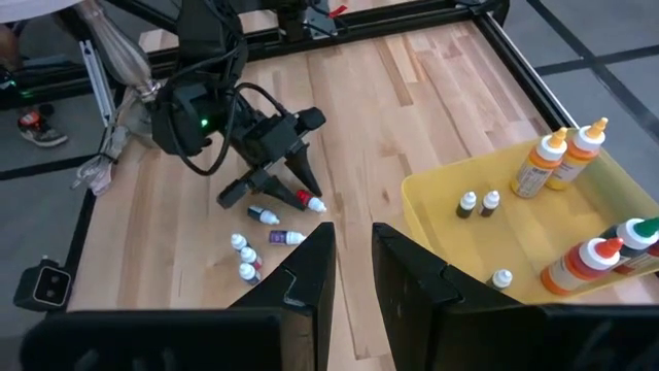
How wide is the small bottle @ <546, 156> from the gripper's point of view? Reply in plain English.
To fit around the small bottle @ <546, 156>, the fingers should spread 3.2 centimetres.

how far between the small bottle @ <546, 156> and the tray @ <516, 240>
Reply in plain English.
A string stretched from the small bottle @ <546, 156> to the tray @ <516, 240> would measure 11.2 centimetres.

